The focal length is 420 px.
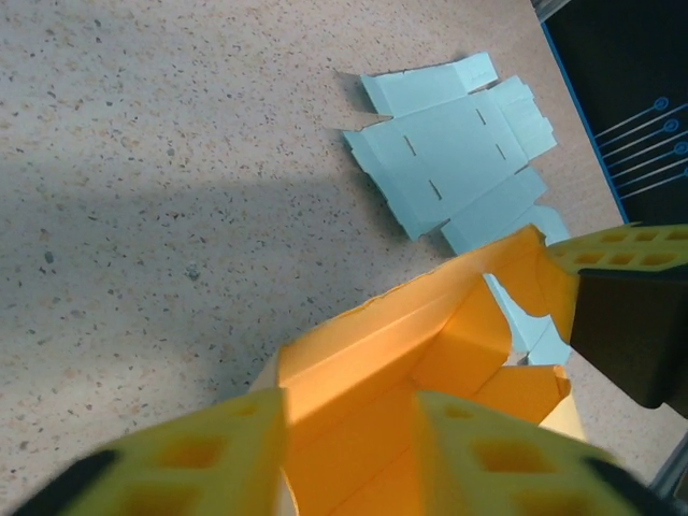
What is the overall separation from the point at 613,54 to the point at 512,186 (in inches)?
15.88

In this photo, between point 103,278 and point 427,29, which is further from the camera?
point 427,29

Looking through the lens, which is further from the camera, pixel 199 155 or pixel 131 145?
pixel 199 155

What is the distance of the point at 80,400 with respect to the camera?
177mm

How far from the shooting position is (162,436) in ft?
0.23

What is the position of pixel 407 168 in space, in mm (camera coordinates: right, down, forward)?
(54, -76, 356)

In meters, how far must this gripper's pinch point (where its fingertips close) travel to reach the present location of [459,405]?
0.03

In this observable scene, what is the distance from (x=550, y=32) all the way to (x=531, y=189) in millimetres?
433

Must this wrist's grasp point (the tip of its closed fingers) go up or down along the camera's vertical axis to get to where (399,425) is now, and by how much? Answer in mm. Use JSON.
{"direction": "down", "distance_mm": 59}

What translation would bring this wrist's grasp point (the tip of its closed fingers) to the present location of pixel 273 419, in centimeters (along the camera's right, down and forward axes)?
(-1.5, -0.2, -1.1)

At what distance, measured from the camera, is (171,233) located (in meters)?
0.22

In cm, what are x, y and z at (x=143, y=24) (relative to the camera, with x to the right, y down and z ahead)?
(-12.2, -14.2, 25.2)

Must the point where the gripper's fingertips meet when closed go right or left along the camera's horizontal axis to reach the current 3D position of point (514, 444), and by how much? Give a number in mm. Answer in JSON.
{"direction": "right", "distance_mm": 27}

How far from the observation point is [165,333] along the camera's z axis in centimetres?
20.5

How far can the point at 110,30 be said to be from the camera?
238mm

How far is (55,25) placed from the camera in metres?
0.22

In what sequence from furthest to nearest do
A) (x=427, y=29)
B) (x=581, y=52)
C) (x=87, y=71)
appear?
(x=581, y=52) > (x=427, y=29) > (x=87, y=71)

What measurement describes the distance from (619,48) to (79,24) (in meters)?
0.74

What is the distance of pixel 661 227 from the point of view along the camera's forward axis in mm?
166

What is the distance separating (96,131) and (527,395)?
0.25 meters

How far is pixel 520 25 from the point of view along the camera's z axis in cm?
63.1

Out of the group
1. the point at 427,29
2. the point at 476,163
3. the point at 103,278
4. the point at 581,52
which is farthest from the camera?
the point at 581,52

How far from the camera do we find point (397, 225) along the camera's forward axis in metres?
0.33

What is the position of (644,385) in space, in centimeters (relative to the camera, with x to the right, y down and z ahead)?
(10.9, 4.6, 15.0)

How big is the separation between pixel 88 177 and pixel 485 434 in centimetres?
21.6

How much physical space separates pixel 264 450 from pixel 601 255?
0.15m

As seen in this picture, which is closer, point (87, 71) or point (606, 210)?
point (87, 71)
